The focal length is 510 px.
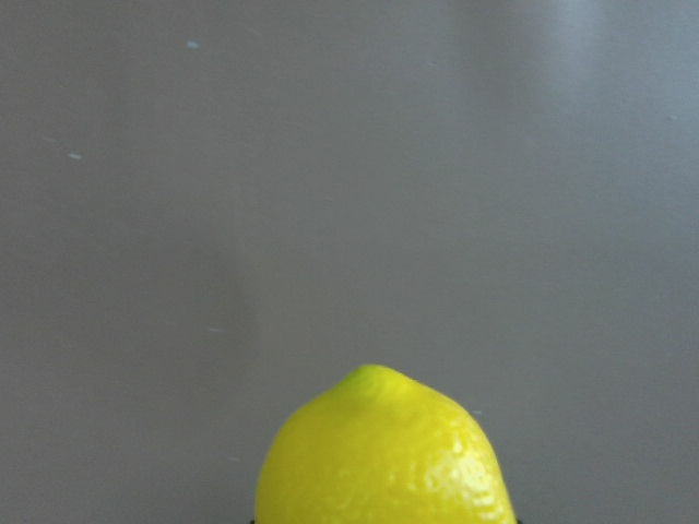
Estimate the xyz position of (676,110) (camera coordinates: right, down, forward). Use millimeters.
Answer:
(178, -84, 275)

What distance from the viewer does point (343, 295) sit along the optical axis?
23.2 cm

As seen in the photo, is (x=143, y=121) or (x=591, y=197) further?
(x=591, y=197)

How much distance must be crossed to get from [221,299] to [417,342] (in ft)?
0.305

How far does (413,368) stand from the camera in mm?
241

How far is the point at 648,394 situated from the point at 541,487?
0.259ft

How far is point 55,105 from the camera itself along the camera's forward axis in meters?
0.202

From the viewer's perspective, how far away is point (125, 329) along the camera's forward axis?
0.689 feet

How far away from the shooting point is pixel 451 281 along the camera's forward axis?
0.804ft

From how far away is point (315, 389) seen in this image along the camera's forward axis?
230 mm

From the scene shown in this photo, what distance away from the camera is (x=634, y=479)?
0.274 metres

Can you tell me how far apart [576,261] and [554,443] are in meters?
0.095

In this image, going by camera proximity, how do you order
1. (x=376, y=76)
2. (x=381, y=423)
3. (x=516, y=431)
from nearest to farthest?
(x=381, y=423), (x=376, y=76), (x=516, y=431)

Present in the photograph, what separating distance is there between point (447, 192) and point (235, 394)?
0.442ft

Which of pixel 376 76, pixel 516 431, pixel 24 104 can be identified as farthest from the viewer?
pixel 516 431

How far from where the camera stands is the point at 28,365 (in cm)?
20.1

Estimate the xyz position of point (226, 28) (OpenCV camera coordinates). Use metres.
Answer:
(-0.053, -0.101, 0.218)

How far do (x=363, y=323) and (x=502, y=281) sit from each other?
74mm

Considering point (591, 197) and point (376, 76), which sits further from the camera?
point (591, 197)

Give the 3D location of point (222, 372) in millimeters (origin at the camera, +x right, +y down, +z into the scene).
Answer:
(-55, 47, 220)

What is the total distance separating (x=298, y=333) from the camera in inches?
8.95

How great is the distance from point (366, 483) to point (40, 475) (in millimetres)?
162

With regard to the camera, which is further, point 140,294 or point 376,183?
point 376,183
